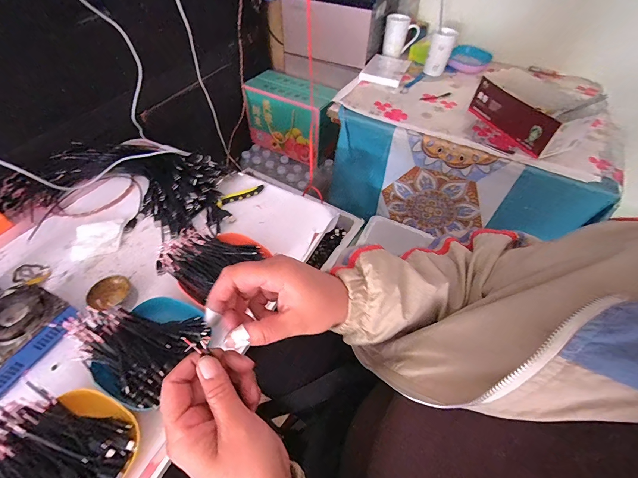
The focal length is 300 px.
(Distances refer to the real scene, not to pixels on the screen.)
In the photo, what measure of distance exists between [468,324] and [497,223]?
2.264 ft

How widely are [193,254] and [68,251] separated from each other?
0.835 ft

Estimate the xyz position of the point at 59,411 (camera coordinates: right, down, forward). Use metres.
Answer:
(-0.309, 0.205, 0.356)

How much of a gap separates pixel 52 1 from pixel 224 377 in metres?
0.77

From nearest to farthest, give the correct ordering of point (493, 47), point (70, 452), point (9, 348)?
point (70, 452), point (9, 348), point (493, 47)

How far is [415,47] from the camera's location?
936 mm

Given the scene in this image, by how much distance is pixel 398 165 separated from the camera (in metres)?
0.84

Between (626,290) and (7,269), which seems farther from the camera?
(7,269)

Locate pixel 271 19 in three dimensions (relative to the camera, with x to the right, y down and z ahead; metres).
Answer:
(-0.164, -0.752, 1.020)

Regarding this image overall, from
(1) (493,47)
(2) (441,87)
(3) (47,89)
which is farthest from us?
(1) (493,47)

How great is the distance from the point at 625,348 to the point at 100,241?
2.248ft

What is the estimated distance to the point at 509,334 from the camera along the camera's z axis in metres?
0.22

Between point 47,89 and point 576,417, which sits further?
point 47,89

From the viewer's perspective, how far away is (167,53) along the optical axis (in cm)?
81.0

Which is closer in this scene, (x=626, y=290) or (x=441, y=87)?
(x=626, y=290)

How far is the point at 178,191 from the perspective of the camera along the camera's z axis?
59.2 centimetres

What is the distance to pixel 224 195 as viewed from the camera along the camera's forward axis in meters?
0.62

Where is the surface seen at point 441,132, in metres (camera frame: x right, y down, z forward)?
(0.314, -0.275, 0.768)

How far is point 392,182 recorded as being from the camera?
901 mm

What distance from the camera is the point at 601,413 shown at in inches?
6.31

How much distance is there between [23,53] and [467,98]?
1039mm

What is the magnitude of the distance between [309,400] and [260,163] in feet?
3.06

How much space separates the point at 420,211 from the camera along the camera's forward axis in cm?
92.6
